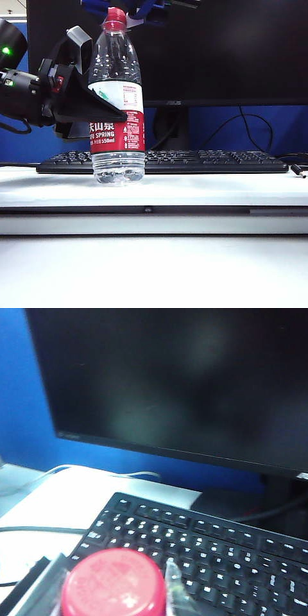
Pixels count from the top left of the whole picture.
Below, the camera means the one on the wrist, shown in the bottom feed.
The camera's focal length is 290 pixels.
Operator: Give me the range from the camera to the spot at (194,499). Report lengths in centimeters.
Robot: 47.8 cm.
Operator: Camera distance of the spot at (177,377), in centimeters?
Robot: 28.3 cm.
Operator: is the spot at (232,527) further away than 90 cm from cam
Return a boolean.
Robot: False
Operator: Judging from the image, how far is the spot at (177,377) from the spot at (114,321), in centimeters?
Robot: 7.9 cm.
